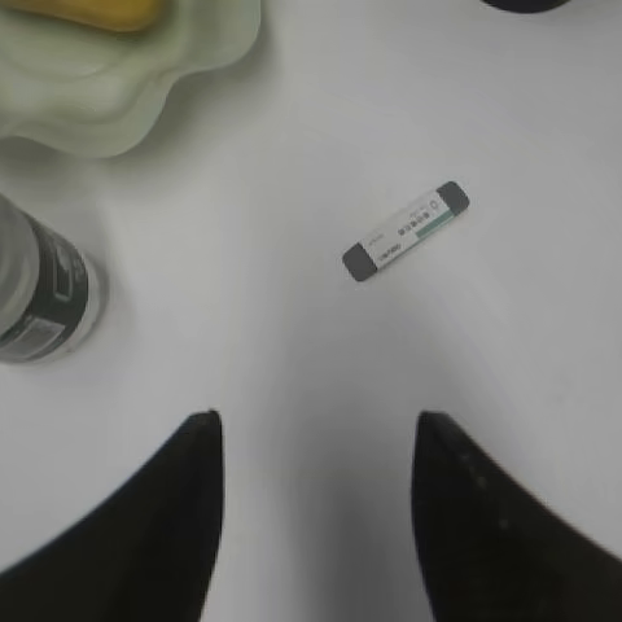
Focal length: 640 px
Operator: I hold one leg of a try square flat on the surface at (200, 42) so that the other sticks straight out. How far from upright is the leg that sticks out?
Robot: approximately 35°
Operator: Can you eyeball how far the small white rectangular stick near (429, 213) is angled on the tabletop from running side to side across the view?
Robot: approximately 36°
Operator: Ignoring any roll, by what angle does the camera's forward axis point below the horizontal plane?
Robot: approximately 83°
